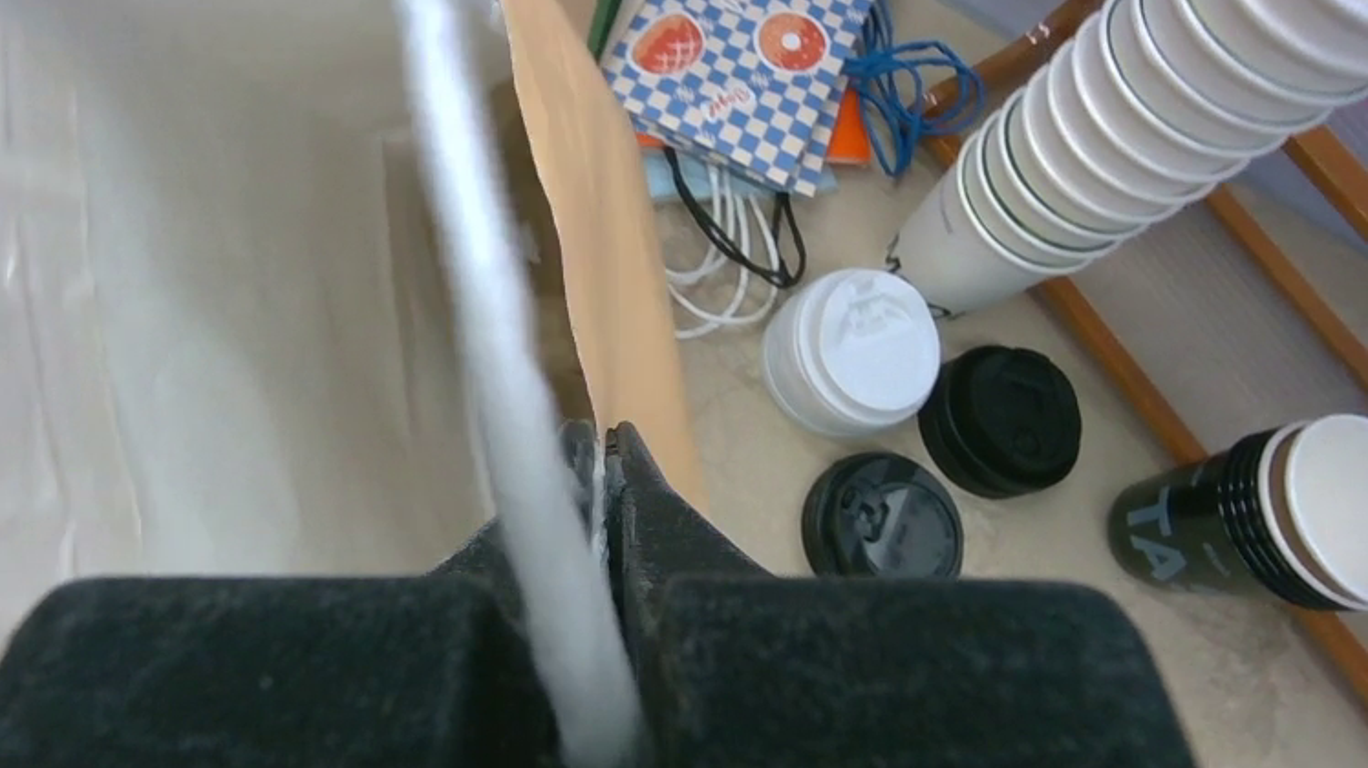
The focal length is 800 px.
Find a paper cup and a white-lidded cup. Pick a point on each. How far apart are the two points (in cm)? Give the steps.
Paper cup: at (1063, 234), depth: about 36.8 cm
White-lidded cup: at (853, 348), depth: about 42.8 cm
Difference across the image: about 9.6 cm
Depth difference = 42.8 - 36.8 = 6.0 cm
Total distance = sqrt(difference across the image^2 + depth difference^2) = sqrt(9.6^2 + 6.0^2) = 11.3 cm
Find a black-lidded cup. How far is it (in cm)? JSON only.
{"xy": [1246, 522], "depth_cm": 37.3}
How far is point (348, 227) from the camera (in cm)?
30.4
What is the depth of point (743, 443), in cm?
45.2
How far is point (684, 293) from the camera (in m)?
0.474
